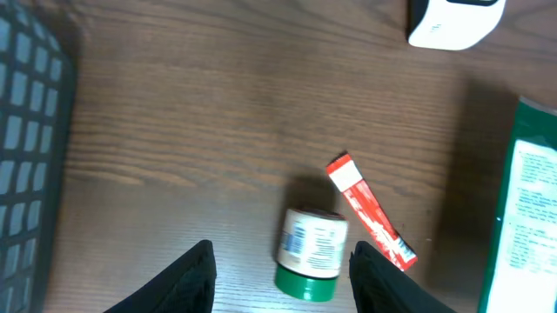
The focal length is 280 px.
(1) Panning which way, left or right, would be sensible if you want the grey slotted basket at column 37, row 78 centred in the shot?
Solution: left
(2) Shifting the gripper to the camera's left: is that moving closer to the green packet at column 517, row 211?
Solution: no
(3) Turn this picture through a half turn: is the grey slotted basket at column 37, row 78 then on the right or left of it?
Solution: right
